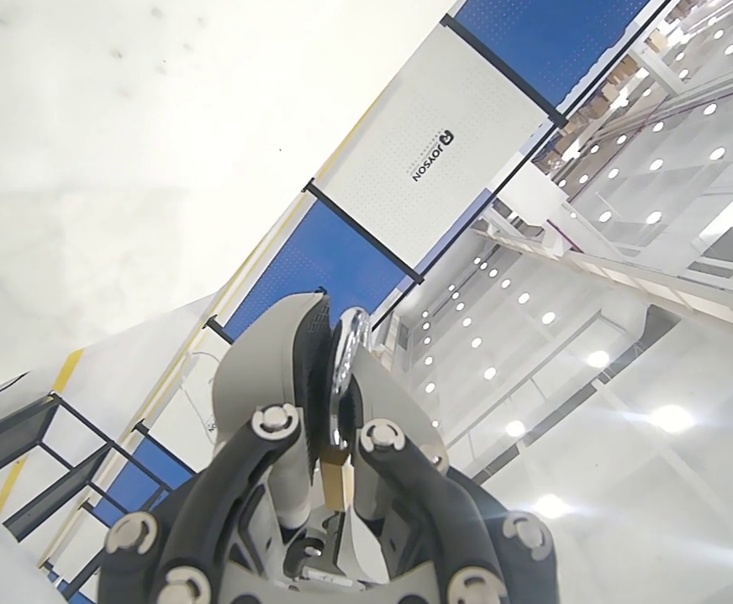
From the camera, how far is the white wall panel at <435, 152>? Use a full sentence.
From where the picture was taken, the white wall panel at <435, 152> is about 288 cm away.
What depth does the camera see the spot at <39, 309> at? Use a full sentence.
The distance between the lens and the spot at <39, 309> is 26 cm.
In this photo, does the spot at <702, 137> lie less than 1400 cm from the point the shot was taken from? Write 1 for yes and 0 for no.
1
